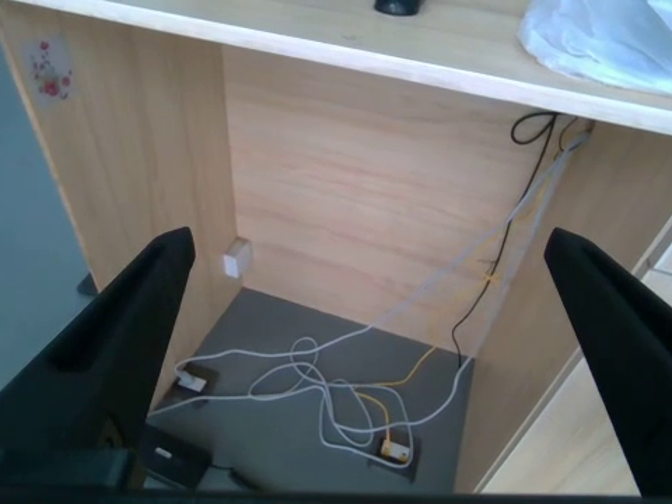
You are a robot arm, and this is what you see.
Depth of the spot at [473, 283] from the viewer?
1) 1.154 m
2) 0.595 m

1

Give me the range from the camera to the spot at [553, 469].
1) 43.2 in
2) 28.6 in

2

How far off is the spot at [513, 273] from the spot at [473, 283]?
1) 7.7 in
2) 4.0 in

2

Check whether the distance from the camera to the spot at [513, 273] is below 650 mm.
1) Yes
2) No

2

